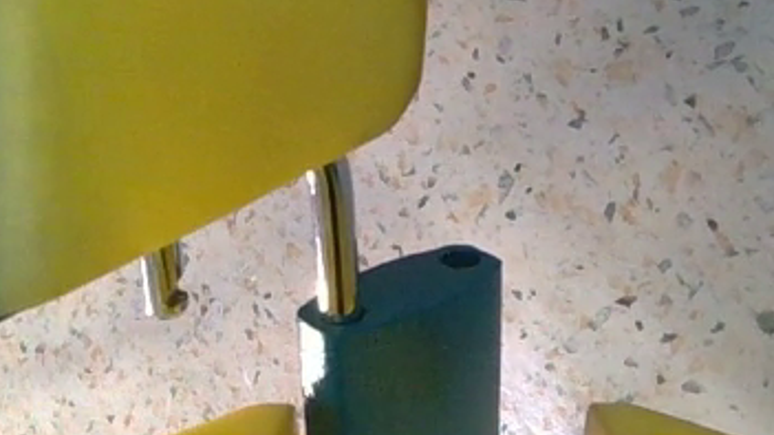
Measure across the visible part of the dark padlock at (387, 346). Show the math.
Real size ≈ 2.2 cm
Edges: (301, 346), (501, 346)
Apparent size = 501 - 301 = 200 px
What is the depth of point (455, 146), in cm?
16.7
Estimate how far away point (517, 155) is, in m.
0.160
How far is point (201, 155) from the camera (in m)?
0.063
